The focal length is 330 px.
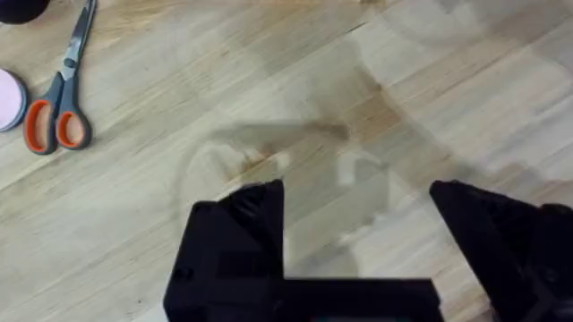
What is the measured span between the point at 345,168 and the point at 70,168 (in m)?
0.356

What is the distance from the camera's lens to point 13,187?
0.415 metres

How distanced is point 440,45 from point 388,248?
281 mm

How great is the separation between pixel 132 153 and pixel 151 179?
0.041 m

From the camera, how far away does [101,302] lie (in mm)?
421

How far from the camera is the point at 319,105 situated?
431mm

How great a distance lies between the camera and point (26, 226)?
416 mm

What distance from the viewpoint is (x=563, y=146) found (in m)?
0.444

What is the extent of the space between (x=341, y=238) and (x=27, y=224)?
15.96 inches

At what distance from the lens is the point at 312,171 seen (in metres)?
0.431

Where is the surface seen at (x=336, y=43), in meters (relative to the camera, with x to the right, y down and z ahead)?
(0.069, -0.160, 0.431)

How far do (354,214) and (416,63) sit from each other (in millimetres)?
217

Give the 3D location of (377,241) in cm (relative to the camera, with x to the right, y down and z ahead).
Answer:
(12.5, 10.4, 43.5)

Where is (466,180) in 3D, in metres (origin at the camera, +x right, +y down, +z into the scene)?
(0.247, 0.021, 0.439)

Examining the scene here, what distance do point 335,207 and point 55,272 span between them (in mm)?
370

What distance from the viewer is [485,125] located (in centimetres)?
44.0

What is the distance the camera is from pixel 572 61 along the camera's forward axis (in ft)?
1.456

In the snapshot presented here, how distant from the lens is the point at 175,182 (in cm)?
42.4
